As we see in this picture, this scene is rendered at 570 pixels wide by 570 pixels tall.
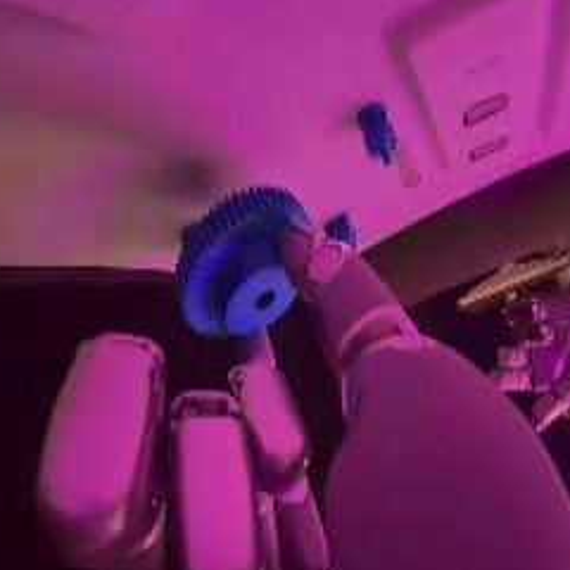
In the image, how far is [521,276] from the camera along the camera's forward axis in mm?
1262

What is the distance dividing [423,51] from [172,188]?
0.109 meters

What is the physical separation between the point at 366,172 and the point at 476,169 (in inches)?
3.36

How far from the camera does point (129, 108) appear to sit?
9.8 centimetres

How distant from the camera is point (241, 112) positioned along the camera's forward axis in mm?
118

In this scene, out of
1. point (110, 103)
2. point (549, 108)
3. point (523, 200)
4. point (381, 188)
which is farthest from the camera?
point (523, 200)

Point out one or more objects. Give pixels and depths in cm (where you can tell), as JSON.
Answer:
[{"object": "board", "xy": [245, 20]}, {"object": "peg", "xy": [376, 129], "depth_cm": 13.1}, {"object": "gear", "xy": [238, 262]}]

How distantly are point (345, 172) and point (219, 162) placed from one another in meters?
0.069

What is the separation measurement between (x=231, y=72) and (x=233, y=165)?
0.145 feet

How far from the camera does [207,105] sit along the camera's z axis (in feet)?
0.361

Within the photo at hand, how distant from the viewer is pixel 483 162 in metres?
0.187

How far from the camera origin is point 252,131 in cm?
12.9

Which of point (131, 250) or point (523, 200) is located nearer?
point (131, 250)

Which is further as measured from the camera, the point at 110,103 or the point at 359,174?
the point at 359,174

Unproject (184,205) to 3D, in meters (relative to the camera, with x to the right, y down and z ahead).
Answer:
(-0.049, -0.032, 0.155)

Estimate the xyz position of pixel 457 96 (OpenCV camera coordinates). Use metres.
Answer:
(0.070, -0.070, 0.121)

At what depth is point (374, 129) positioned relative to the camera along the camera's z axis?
13.1 centimetres

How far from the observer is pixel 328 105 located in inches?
5.00
